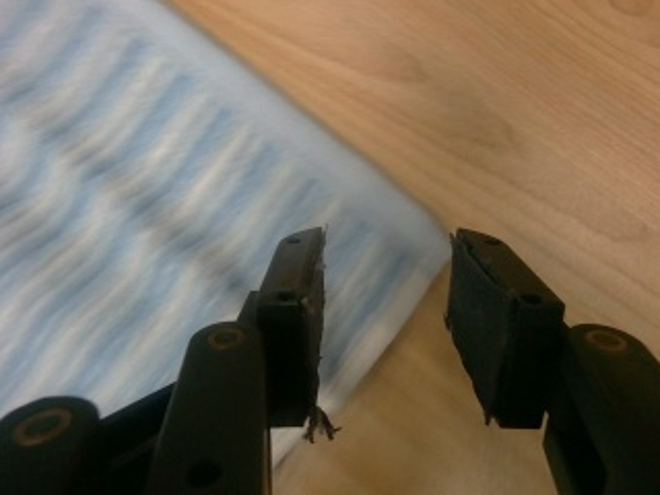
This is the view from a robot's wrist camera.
sensor-to-point column 196, row 139 distance: 14.8 cm
closer to camera (point column 555, row 221 vs point column 192, row 368): Point column 192, row 368
distance camera to point column 337, row 89: 14.4 cm
point column 258, row 81 depth from viewpoint: 14.6 cm
point column 650, row 29 z distance from camera: 13.7 cm
estimated depth of point column 27, row 207: 15.3 cm
